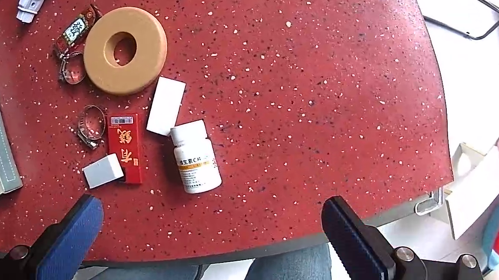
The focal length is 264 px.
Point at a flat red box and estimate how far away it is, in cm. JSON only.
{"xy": [124, 149], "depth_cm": 24.2}
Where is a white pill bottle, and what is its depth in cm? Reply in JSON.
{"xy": [195, 158], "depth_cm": 20.9}
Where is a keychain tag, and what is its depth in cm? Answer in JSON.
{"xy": [75, 31], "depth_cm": 24.3}
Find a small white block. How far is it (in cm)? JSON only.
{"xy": [103, 170], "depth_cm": 23.8}
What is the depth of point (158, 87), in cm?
23.3
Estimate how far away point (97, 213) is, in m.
0.11
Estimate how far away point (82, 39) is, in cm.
25.1
